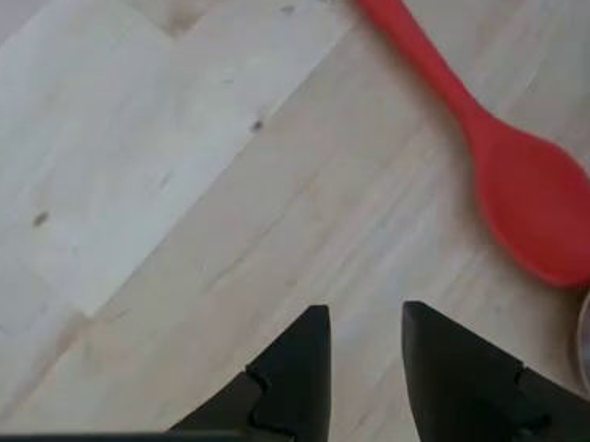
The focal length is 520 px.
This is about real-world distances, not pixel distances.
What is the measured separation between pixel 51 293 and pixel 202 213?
0.058m

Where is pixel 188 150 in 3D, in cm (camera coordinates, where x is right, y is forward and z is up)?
(-3.9, 19.2, 2.6)

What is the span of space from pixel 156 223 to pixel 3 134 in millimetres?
63

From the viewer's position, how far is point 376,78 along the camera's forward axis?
7.98 inches

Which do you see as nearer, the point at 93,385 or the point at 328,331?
the point at 328,331

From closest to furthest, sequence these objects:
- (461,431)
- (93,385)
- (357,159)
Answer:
(461,431), (93,385), (357,159)

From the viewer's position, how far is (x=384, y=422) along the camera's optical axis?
181mm

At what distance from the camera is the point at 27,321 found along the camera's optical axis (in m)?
0.178

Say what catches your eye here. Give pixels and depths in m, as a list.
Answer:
- red spoon [500, 178]: 0.187 m

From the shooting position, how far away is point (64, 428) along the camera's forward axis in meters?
0.173

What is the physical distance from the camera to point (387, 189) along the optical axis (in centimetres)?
19.6

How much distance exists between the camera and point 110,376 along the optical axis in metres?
0.177

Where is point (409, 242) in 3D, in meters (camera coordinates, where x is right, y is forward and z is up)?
(0.043, 0.193, -0.008)

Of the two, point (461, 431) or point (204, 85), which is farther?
point (204, 85)

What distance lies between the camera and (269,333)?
0.602 ft

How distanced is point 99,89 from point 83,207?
0.044m

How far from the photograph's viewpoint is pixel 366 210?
7.63 inches

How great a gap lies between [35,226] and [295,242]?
9.1 centimetres
